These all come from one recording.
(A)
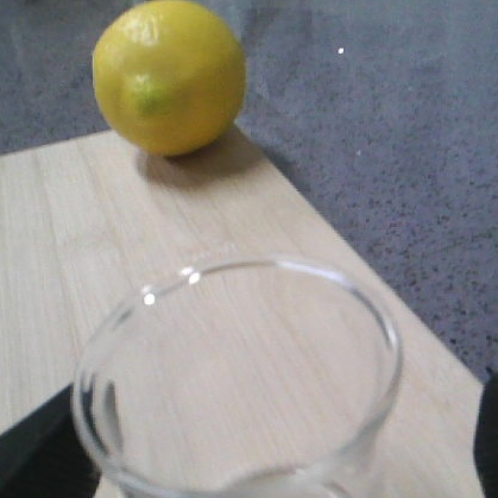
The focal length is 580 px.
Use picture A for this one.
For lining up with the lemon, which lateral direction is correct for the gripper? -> left
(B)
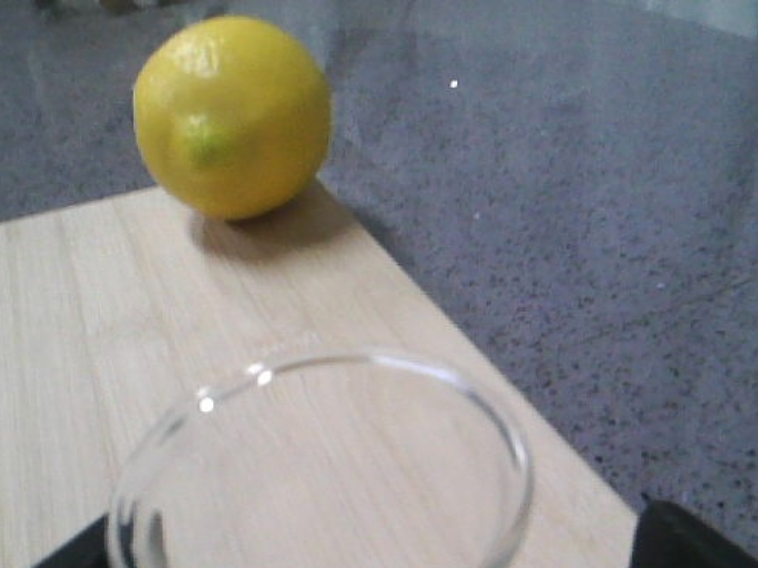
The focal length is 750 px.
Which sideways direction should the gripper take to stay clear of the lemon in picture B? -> right
